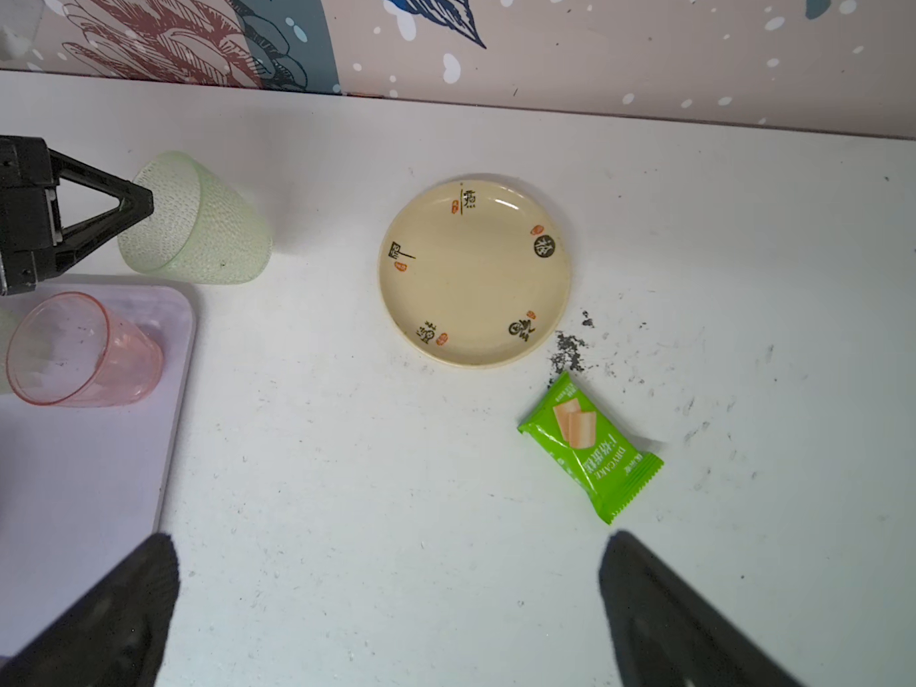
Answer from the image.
the cream round plate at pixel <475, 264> left-right relation to gripper: right
the green snack packet sideways distance from gripper: 12.9 centimetres right
fingertips to the green snack packet along approach axis: 17.6 centimetres
the lilac tray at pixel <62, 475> sideways correction: 25.6 centimetres left
the pink translucent tumbler at pixel <106, 364> observed depth: 29.7 centimetres
the pink translucent tumbler at pixel <106, 364> side relative to gripper (left/right): left
